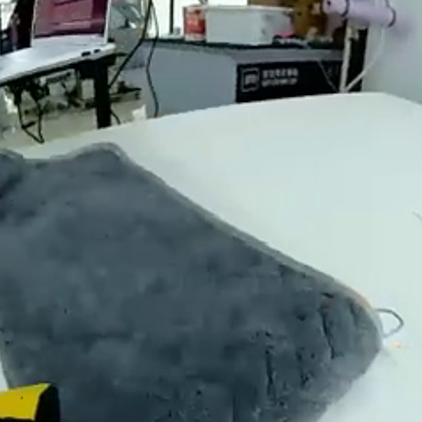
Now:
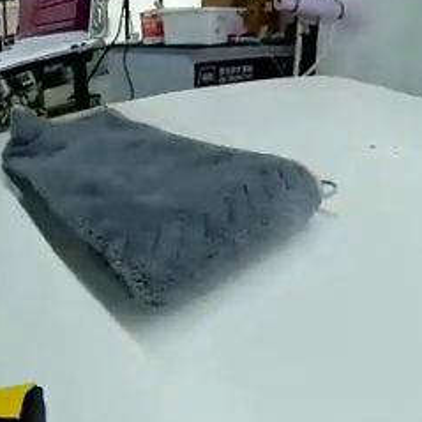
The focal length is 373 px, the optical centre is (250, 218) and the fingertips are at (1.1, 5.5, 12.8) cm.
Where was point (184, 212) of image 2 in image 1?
[162, 407]
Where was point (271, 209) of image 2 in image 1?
[301, 399]
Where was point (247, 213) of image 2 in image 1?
[262, 411]
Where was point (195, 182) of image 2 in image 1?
[197, 322]
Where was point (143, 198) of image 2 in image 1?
[113, 354]
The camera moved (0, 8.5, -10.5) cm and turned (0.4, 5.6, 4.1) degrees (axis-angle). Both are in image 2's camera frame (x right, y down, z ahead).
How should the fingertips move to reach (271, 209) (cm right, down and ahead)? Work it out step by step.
Match in image 1: (301, 399)
Lens distortion: noticeable, but triangulation still works here
With the camera's turn undone = (301, 399) rotated by (-0.4, -5.6, -4.1) degrees = (277, 398)
Disparity in y = 398 - 209 = 189 px
Pixels from centre = 398 - 218 = 180 px
Depth = (focal length * move down - pixels from centre * move ahead) / disparity = (373 * 8.5 - 180 * (-10.5)) / 189 = (3170.5 - (-1890)) / 189 = 5060.5 / 189 = 26.8 cm
Right of the camera = (x - centre x) * depth / focal length = (271 - 250) * 26.8 / 373 = 1.5 cm
Down from the camera = (y - centre y) * depth / focal length = (209 - 218) * 26.8 / 373 = -0.6 cm
From the fingertips = (right, down, depth) - fingertips = (1.5, -0.6, 26.8) - (1.1, 5.5, 12.8) = (0.4, -6.1, 14.0) cm
Between the fingers? no
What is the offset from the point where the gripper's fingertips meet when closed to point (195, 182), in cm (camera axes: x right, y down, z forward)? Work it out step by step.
Match in image 1: (197, 322)
Lens distortion: small
With the camera's turn undone = (197, 322) rotated by (-0.4, -5.6, -4.1) degrees = (167, 332)
Disparity in y = 332 - 182 = 150 px
Pixels from centre = 332 - 218 = 114 px
Depth = (focal length * move down - pixels from centre * move ahead) / disparity = (373 * 8.5 - 114 * (-10.5)) / 150 = (3170.5 - (-1197)) / 150 = 4367.5 / 150 = 29.1 cm
Right of the camera = (x - centre x) * depth / focal length = (195 - 250) * 29.1 / 373 = -4.3 cm
Down from the camera = (y - centre y) * depth / focal length = (182 - 218) * 29.1 / 373 = -2.8 cm
From the fingertips = (right, down, depth) - fingertips = (-4.3, -2.8, 29.1) - (1.1, 5.5, 12.8) = (-5.4, -8.3, 16.3) cm
Between the fingers? no
